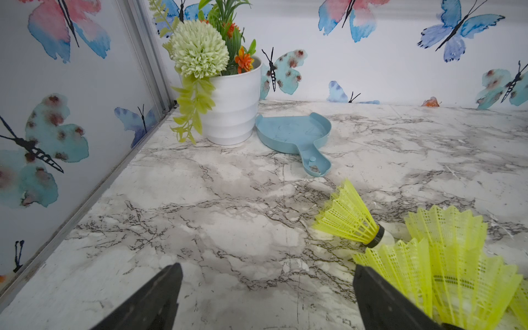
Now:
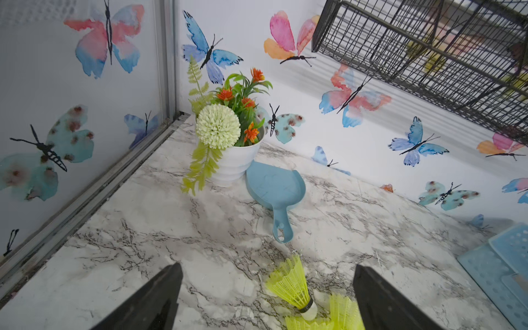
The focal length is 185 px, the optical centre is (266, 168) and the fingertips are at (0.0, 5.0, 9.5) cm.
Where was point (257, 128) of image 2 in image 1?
[250, 55]
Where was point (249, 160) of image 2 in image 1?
[253, 101]
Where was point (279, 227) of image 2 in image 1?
[311, 164]
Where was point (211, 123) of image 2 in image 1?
[186, 41]
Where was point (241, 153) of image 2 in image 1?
[238, 86]
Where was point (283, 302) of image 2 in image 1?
[344, 242]
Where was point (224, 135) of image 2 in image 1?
[207, 53]
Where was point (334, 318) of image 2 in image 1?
[422, 235]
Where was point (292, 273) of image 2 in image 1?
[343, 194]
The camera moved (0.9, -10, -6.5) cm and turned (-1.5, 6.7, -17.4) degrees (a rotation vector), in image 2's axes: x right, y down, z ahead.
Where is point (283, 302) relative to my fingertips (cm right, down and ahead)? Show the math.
Same point in image 1: (344, 242)
Lens distortion: small, but non-square pixels can throw off triangulation
Depth by eye ≈ 28.5 cm
Right of the camera ≈ 2.7 cm
Down from the camera ≈ 19.3 cm
From the fingertips = (right, down, depth) − fingertips = (2.7, 19.3, 28.5) − (0.0, 5.0, 9.5) = (2.7, 14.3, 19.0) cm
Would closing now pinch that exact spot? no
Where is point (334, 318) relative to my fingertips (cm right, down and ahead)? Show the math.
Same point in image 1: (422, 235)
Lens distortion: small, but non-square pixels can throw off triangulation
Depth by eye ≈ 26.5 cm
Right of the camera ≈ 9.7 cm
Down from the camera ≈ 20.1 cm
From the fingertips = (right, down, depth) − fingertips = (9.7, 20.1, 26.5) − (0.0, 5.0, 9.5) = (9.7, 15.1, 17.0) cm
Would closing now pinch that exact spot? no
